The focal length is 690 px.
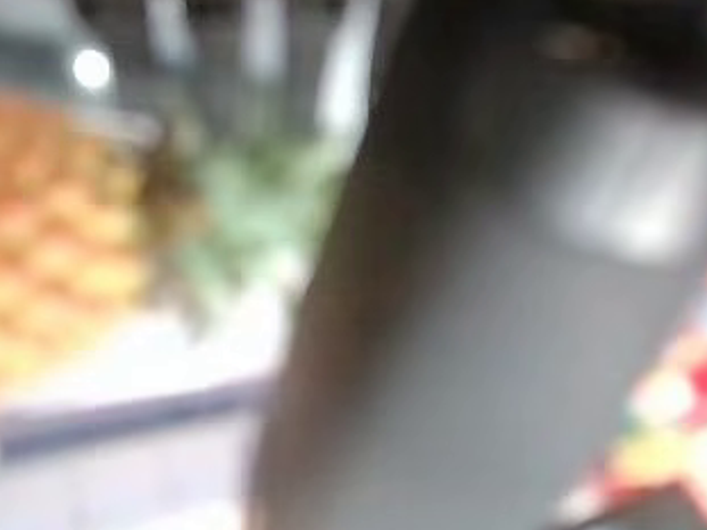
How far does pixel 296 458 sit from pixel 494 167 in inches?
1.85

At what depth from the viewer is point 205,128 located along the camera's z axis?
0.579 ft

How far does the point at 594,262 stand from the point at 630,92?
1.2 centimetres

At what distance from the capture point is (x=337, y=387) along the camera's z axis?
71 mm

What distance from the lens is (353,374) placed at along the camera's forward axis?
0.069 metres

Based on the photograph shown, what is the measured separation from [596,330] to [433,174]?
0.052 feet

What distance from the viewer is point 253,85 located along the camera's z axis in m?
0.161

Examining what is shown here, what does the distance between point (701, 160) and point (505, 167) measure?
0.037 feet

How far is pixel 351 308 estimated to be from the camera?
0.066 meters

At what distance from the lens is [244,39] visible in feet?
0.481

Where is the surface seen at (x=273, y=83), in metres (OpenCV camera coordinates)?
(-0.019, -0.044, 0.161)

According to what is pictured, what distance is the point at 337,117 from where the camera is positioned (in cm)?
18.0

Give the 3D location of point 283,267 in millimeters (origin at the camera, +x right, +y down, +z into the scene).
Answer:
(-20, 0, 195)

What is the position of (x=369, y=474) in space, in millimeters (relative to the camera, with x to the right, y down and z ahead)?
(1, 21, 75)

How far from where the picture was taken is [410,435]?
0.222 ft

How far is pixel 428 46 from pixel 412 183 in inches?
0.43

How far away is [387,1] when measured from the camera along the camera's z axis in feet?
0.308
